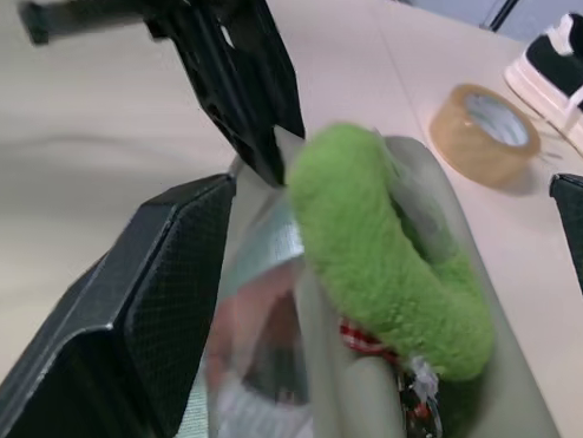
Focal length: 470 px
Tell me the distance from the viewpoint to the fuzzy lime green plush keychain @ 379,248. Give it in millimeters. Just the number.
92
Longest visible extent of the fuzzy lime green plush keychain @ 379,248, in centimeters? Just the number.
6.2
